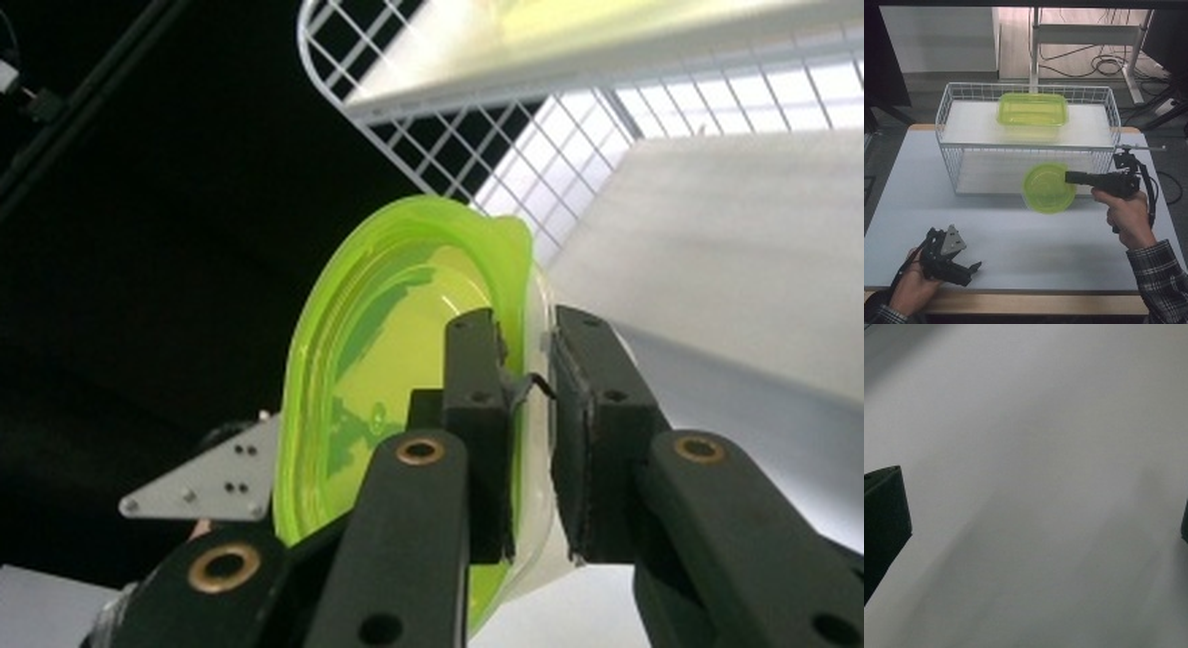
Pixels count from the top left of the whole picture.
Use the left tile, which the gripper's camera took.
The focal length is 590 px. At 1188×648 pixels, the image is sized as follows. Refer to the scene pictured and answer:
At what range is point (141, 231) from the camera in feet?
3.694

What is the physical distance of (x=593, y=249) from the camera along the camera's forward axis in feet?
1.350

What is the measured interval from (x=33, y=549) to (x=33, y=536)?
30 millimetres

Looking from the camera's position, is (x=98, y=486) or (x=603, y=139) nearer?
(x=603, y=139)

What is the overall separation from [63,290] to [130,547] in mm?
536

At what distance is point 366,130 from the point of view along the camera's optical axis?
13.98 inches

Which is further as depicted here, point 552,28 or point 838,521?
point 838,521

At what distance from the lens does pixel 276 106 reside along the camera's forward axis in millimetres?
1161

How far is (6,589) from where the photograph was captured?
3.781ft

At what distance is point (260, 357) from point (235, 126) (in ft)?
1.548

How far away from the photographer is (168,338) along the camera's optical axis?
1190mm

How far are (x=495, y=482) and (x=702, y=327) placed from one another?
265 millimetres

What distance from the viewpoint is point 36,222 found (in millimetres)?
1038

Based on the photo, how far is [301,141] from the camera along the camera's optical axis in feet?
3.930

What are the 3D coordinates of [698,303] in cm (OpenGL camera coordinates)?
(14.9, 1.1, -31.8)

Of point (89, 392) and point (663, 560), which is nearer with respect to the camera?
point (663, 560)

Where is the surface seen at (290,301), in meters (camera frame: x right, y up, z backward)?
(-0.303, 0.050, -1.289)

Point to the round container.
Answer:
[373, 366]
